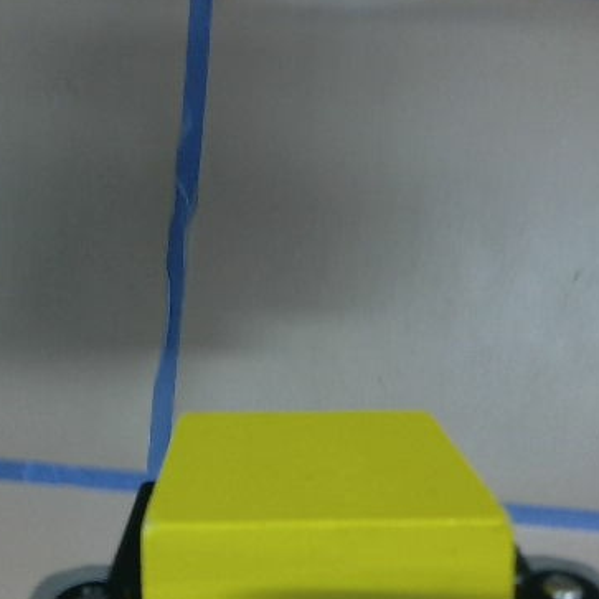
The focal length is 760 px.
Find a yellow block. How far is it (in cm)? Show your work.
Location: (296, 525)
Edge pixels: (144, 524), (509, 524)
Size in pixels = 509 - 144 = 365 px
Real size: about 5.0 cm
Distance = focal length * real size / size in pixels = 760 * 5.0 / 365 = 10.4 cm
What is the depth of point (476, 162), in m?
0.360
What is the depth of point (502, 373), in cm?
36.8
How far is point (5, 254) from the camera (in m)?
0.361
